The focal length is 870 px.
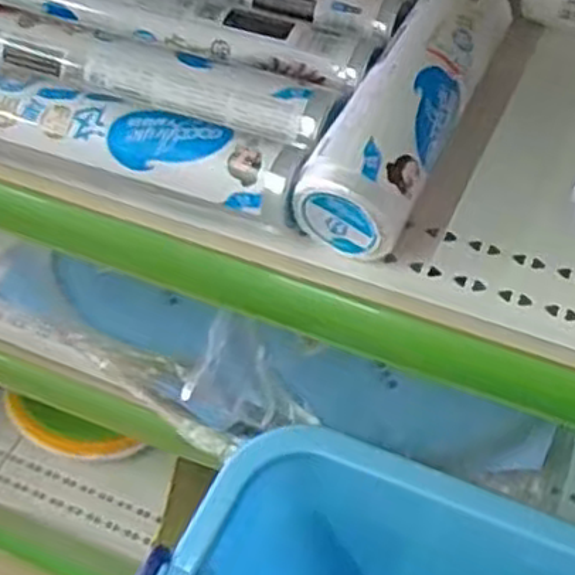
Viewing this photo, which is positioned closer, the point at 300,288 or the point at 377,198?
the point at 377,198

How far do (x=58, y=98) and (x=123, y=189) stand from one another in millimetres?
62

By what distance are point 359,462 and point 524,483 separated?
4.93 inches

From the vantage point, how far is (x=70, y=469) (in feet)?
3.765

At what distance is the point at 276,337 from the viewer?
0.730m

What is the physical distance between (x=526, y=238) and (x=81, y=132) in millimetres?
248

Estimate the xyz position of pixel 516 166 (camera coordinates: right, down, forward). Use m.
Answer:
(0.133, -0.070, 0.492)

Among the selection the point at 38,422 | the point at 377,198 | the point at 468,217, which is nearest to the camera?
the point at 377,198

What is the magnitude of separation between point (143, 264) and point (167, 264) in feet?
0.047

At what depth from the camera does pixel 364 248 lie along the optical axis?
1.486 ft

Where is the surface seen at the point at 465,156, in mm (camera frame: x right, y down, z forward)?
(104, -77, 501)

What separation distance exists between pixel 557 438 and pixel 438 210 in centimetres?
29.0

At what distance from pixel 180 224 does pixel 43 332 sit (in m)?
0.346

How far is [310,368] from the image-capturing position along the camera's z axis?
0.734m

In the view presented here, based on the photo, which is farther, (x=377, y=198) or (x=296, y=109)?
(x=296, y=109)

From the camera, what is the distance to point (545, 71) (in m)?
0.535

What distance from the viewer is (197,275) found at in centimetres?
51.6

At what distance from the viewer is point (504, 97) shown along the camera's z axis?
1.725 ft

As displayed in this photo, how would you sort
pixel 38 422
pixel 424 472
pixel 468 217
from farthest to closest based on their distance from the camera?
1. pixel 38 422
2. pixel 424 472
3. pixel 468 217

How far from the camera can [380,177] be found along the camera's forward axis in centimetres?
43.2

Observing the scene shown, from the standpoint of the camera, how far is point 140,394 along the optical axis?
0.749 metres

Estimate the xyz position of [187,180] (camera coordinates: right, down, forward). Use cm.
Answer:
(-5.1, -5.7, 46.7)

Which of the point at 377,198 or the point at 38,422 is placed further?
the point at 38,422
